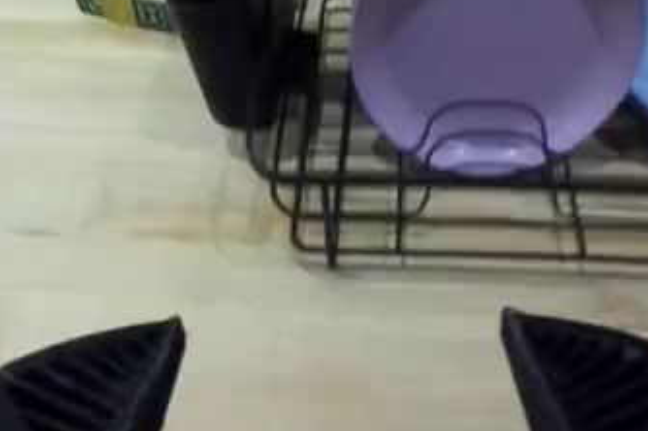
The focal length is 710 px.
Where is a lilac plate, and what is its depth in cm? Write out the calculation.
Location: (499, 32)
Edge pixels: (352, 48), (643, 48)
Apparent span = 643 - 352 = 291 px
Actual span: about 17.4 cm
Distance from the camera = focal length * actual span / apparent span = 710 * 17.4 / 291 = 42.5 cm
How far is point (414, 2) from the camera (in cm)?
43.0
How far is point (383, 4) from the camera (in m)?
0.429
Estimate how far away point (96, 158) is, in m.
0.507
